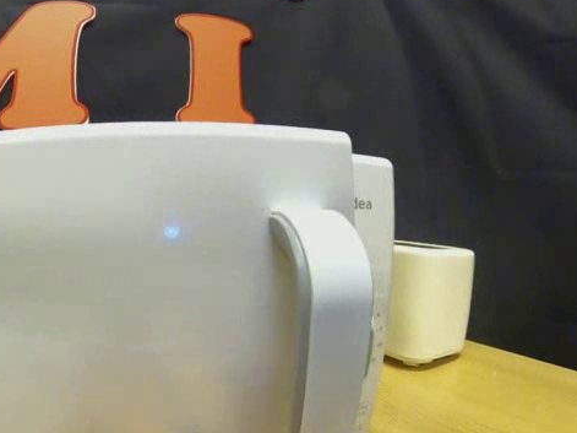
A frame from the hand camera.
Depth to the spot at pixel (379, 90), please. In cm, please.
89.5 cm
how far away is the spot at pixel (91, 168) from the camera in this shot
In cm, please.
11.7 cm
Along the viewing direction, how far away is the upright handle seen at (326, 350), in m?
0.117 m
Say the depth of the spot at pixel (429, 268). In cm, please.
45.8 cm
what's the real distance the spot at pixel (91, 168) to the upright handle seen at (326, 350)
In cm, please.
10.2 cm
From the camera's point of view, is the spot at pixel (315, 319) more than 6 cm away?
yes
